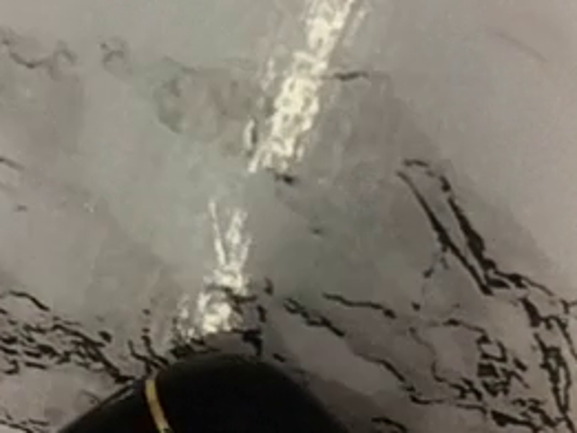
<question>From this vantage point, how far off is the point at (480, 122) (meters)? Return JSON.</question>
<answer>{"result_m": 0.101}</answer>
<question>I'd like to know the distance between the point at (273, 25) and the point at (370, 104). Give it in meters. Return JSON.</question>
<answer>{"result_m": 0.017}</answer>
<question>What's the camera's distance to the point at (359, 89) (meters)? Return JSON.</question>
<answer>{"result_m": 0.102}</answer>
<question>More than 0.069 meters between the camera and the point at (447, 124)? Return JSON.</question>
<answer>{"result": true}</answer>
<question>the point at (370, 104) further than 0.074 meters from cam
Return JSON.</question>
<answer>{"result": true}</answer>
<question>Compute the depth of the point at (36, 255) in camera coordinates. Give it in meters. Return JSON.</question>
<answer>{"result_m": 0.102}</answer>
